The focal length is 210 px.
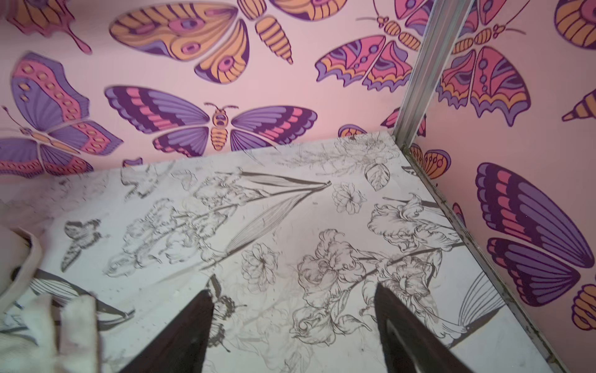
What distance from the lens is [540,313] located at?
0.850 ft

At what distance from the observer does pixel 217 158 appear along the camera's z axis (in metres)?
0.443

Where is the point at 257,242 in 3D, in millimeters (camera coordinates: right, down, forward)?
(-53, 85, 318)

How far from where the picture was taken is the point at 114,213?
36.9cm

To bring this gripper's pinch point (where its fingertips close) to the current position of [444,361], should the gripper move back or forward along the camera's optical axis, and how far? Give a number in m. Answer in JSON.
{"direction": "back", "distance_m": 0.036}

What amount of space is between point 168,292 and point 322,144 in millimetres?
359

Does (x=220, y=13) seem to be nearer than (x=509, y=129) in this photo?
No

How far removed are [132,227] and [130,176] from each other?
127 mm

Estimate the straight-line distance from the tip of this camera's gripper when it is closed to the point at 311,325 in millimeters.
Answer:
187

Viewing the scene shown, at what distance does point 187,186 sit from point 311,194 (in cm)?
23.7

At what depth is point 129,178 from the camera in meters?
0.422

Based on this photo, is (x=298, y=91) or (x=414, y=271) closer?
(x=414, y=271)

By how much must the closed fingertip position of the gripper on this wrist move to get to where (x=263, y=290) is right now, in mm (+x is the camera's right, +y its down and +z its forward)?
(-39, 81, 180)

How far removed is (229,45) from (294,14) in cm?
11.0

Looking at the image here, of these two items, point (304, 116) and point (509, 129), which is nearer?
point (509, 129)

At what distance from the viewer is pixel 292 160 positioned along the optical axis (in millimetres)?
427

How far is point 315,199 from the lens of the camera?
0.362 meters

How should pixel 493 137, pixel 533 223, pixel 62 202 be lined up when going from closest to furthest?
pixel 533 223
pixel 493 137
pixel 62 202

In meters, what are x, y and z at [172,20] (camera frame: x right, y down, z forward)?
(-0.175, -0.220, 0.305)

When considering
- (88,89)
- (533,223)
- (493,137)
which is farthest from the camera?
(88,89)

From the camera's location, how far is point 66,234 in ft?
1.138

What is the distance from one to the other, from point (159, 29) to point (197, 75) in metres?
0.072

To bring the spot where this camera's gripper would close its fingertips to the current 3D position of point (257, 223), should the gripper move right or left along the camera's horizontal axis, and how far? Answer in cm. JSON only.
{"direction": "left", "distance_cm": 5.7}

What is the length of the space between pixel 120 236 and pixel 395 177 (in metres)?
0.477

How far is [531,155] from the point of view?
0.246m

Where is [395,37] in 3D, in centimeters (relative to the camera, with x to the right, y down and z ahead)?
(17.2, -22.6, 35.1)

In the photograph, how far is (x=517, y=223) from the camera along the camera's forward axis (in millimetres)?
272
